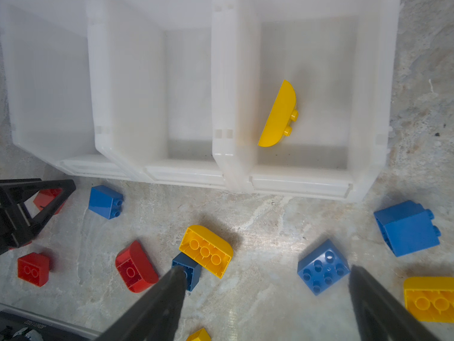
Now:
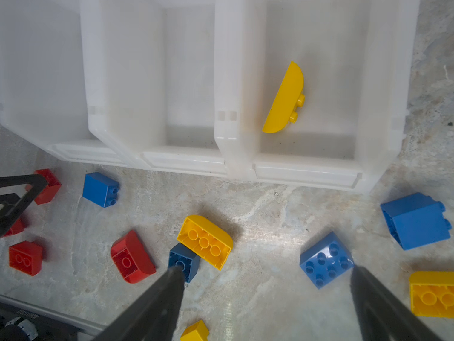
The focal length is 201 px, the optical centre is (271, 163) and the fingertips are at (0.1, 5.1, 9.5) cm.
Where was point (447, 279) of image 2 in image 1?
[439, 284]
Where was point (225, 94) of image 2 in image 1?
[222, 113]
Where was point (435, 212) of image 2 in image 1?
[424, 220]
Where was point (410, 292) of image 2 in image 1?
[404, 297]
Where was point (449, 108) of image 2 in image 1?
[435, 119]
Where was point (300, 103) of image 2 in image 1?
[294, 118]
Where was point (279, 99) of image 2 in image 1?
[273, 116]
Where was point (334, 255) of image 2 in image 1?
[330, 262]
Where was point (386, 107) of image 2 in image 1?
[371, 123]
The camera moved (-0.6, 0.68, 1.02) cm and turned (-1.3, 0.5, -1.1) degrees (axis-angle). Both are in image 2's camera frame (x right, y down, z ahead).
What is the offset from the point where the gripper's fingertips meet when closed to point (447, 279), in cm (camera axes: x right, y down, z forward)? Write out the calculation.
Match in image 1: (439, 284)
Lens distortion: small
With the camera's turn undone = (439, 284) rotated by (1.3, -0.5, 1.1) degrees = (432, 280)
Parallax in x = 432 - 447 = -15 px
Pixels from centre = 432 - 271 = 161 px
Depth = (focal length * move right - pixels from centre * move ahead) / parallax = (201 * (-0.6) - 161 * 1.02) / (-15) = (-120.6 - 164.22) / (-15) = -284.82 / (-15) = 19.0 cm
Right of the camera: about 16.7 cm
Down from the camera: about 10.3 cm
Offset = (right, down, depth) - fingertips = (16.7, 10.3, 19.0) - (0.1, 5.1, 9.5) = (16.6, 5.2, 9.5) cm
If I closed now, would that point be between the fingertips? no
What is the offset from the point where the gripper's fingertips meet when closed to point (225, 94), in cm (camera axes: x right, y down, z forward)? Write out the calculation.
Match in image 1: (222, 113)
Lens distortion: small
With the camera's turn undone = (222, 113) rotated by (1.3, -0.5, 1.1) degrees = (221, 107)
Parallax in y = 107 - 94 = 13 px
Pixels from centre = 107 - 163 = -56 px
Depth = (focal length * move down - pixels from centre * move ahead) / parallax = (201 * 0.68 - (-56) * 1.02) / 13 = (136.68 - (-57.12)) / 13 = 193.8 / 13 = 14.9 cm
Right of the camera: about -3.4 cm
Down from the camera: about -4.8 cm
Offset = (right, down, depth) - fingertips = (-3.4, -4.8, 14.9) - (0.1, 5.1, 9.5) = (-3.5, -9.9, 5.4) cm
If I closed now, would that point be between the fingertips? no
